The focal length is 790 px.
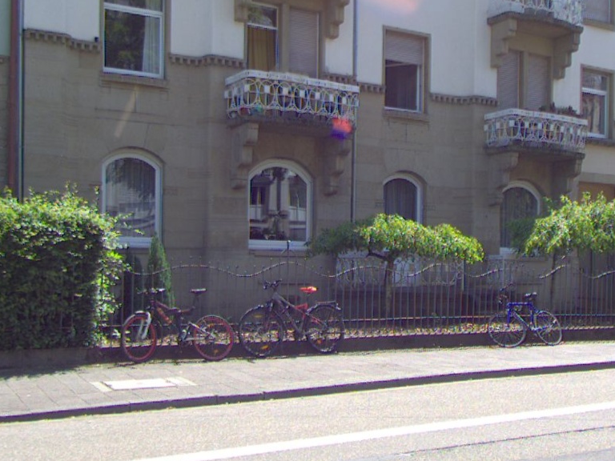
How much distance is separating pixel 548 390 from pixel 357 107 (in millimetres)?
12265

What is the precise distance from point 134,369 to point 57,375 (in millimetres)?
990

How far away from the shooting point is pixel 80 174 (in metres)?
16.7

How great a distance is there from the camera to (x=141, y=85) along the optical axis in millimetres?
17363

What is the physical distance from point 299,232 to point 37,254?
9.47 metres

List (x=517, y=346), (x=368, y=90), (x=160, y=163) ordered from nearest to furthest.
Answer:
(x=517, y=346)
(x=160, y=163)
(x=368, y=90)

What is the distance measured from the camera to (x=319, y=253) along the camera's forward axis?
1912 cm

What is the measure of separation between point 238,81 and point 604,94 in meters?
13.4

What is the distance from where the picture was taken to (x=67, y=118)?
54.2 feet

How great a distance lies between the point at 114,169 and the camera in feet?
58.3

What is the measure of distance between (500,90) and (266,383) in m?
15.7

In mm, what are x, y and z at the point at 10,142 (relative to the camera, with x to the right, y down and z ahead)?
(-5963, -1688, 15816)

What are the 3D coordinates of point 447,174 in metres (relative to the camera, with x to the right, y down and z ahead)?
(3.82, -1.47, 21.75)

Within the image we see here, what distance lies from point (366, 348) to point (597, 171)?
49.6ft

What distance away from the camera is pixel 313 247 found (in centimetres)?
1907

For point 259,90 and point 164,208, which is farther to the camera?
point 259,90

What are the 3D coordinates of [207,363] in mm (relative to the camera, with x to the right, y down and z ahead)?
(-1316, 1689, 10298)

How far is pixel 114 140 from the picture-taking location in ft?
56.8

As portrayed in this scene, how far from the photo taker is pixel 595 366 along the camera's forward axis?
1148 cm

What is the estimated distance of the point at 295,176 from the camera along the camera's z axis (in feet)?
65.2

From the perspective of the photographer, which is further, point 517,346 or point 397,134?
point 397,134

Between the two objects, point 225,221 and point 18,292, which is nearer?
point 18,292

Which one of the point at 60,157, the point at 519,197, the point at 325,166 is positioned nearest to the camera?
the point at 60,157
